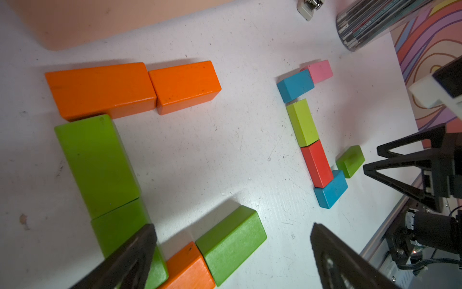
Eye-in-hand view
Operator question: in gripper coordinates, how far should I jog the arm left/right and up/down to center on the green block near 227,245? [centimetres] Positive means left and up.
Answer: (0.4, -4.9)
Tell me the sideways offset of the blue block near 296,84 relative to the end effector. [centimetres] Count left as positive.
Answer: -9.1
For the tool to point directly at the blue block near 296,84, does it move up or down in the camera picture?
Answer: up
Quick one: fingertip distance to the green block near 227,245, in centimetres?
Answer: 5.4
